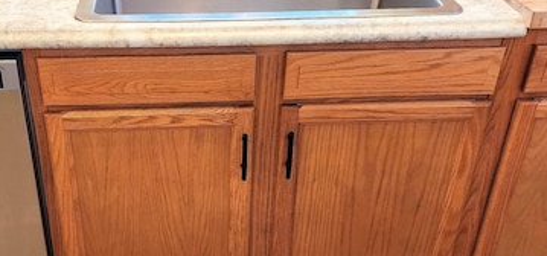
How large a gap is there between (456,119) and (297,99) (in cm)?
36

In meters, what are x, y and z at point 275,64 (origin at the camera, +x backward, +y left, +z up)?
(-1.31, 0.00, 0.13)

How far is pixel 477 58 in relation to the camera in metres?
1.37

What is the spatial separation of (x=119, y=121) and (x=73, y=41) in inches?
8.0

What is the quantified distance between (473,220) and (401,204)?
20cm

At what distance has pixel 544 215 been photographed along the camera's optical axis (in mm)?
1633

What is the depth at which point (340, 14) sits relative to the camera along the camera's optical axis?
131cm

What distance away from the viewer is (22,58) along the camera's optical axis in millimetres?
1204

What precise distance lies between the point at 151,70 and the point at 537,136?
2.86 feet

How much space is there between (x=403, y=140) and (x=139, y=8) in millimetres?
769

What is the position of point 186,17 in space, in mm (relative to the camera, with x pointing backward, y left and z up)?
(-1254, 174, 221)

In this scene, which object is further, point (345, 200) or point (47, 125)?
point (345, 200)

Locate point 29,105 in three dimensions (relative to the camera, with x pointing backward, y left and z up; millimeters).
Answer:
(-1258, 503, 46)

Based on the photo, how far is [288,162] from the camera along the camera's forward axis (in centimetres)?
143

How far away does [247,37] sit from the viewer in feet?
4.05

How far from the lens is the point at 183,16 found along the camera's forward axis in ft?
4.12

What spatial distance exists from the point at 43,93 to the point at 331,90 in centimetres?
60

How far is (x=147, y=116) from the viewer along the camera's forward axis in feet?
4.29

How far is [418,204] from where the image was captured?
1.56 m

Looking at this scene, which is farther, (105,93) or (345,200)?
(345,200)
